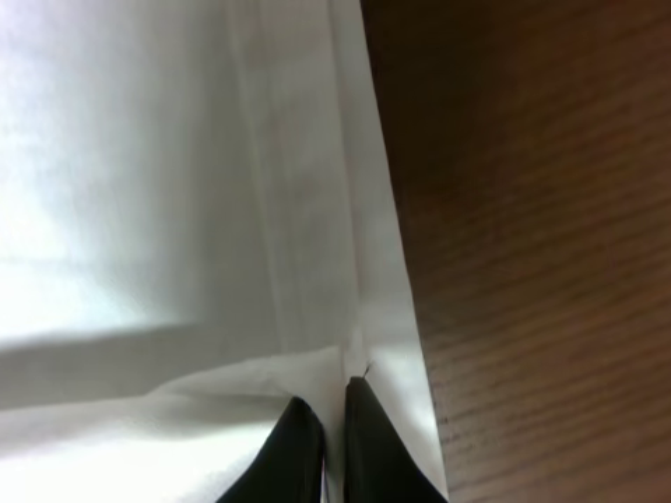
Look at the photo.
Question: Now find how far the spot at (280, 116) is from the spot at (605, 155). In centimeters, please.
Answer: About 7.3 cm, straight-line.

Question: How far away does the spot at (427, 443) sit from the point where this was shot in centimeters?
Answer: It's about 11.9 cm away.

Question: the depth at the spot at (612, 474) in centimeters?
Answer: The camera is 12.6 cm from the spot at (612, 474).

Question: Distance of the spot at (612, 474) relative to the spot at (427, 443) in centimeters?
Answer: Straight line: 5.5 cm.

